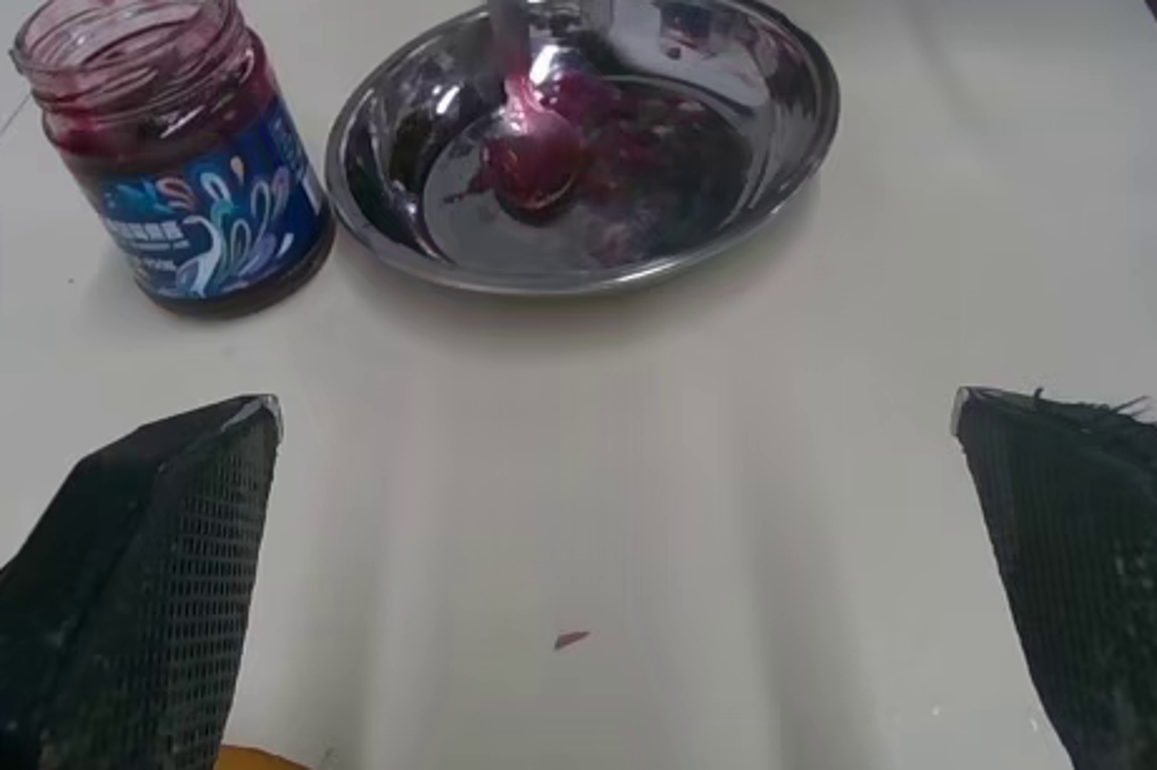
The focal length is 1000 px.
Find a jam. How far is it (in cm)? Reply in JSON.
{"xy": [146, 68], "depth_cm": 22.2}
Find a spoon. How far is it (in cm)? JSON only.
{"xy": [530, 146], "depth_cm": 28.6}
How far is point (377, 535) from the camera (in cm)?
21.7
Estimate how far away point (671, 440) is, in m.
0.221
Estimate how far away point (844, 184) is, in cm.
26.9
